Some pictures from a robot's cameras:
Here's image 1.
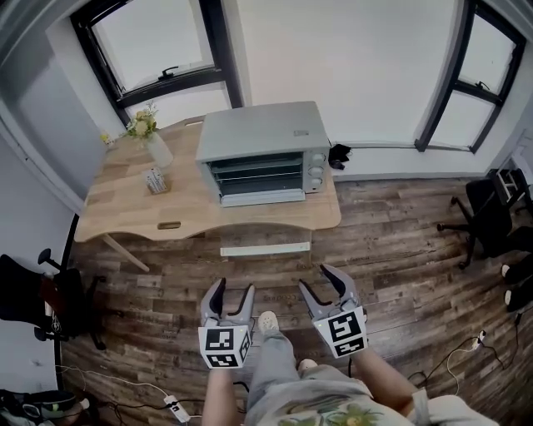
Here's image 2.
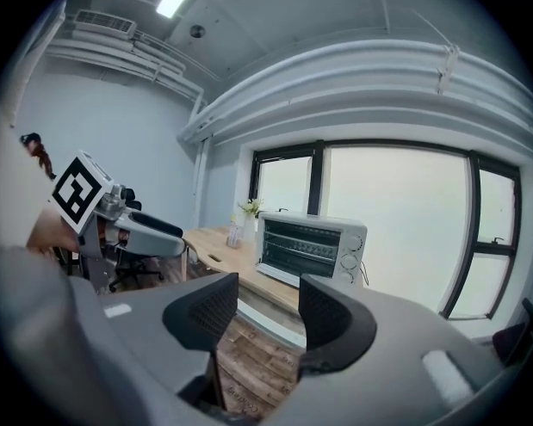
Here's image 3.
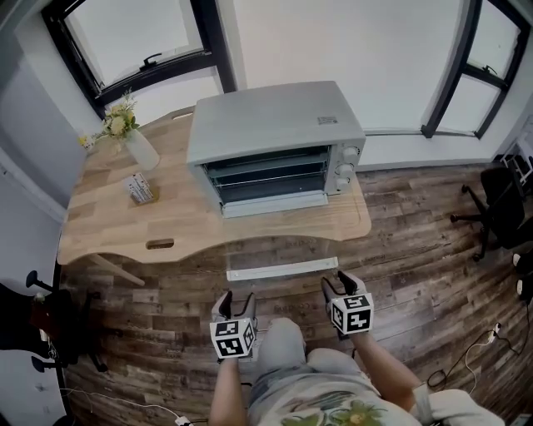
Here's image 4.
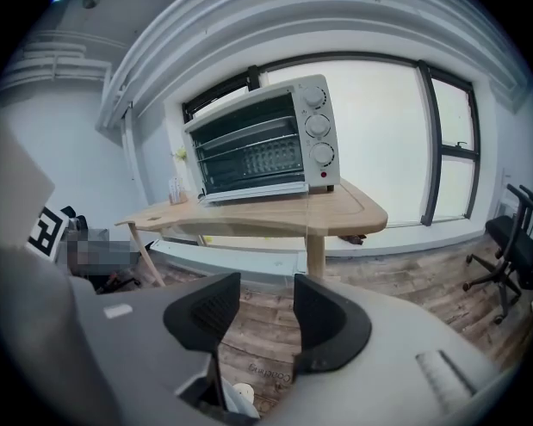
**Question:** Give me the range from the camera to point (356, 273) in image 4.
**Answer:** approx. 0.807 m

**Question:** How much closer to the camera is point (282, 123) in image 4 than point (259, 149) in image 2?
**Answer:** 1.418 m

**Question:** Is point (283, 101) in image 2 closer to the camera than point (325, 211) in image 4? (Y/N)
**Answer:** N

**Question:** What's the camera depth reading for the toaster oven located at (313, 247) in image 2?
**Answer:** approx. 0.462 m

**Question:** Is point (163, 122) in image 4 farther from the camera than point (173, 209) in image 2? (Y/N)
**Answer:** N

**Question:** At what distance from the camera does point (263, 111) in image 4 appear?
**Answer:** approx. 0.285 m

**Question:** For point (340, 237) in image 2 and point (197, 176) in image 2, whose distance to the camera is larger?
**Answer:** point (197, 176) in image 2

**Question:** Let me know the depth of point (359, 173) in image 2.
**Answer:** approx. 1.067 m

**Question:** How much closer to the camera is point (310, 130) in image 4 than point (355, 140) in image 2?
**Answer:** 0.794 m

